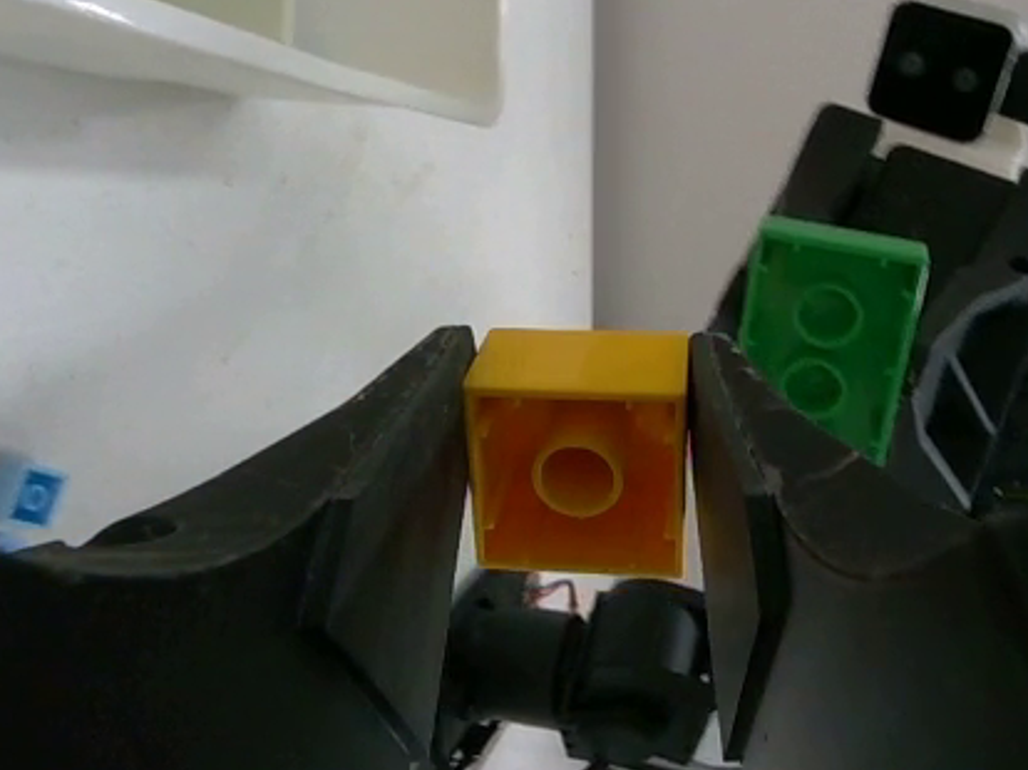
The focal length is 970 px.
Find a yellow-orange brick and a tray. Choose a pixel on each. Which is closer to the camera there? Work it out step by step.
Yellow-orange brick: at (577, 488), depth ≈ 13.8 cm
Tray: at (207, 43), depth ≈ 19.2 cm
Comparison: 13.8 < 19.2
Closer: yellow-orange brick
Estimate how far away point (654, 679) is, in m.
0.482
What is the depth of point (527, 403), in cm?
13.5
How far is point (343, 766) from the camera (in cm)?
7.7
